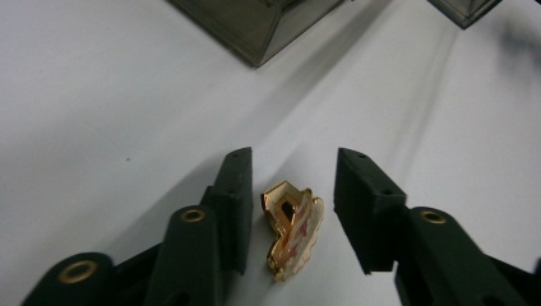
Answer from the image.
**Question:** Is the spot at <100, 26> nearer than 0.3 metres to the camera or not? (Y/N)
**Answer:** Y

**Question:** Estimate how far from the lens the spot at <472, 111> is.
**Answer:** approx. 216 millimetres

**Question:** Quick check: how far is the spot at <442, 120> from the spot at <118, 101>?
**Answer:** approx. 202 millimetres

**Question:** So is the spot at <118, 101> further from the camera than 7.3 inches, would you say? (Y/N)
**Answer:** N

